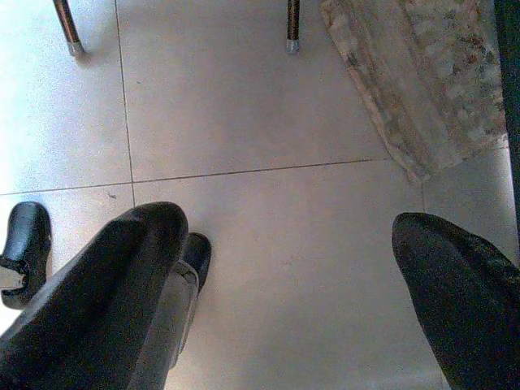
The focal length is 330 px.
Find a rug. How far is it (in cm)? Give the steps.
Position in the image: (422, 73)
Endpoints: (359, 92), (500, 77)
Size in pixels = √((500 - 359)² + (92 - 77)²) = 142 px
Real size ≈ 29.9 cm
Distance from the camera = focal length × real size / size in pixels = 330 × 29.9 / 142 = 69.5 cm
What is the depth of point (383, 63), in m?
0.658
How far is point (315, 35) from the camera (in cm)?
63.8
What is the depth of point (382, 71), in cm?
66.0
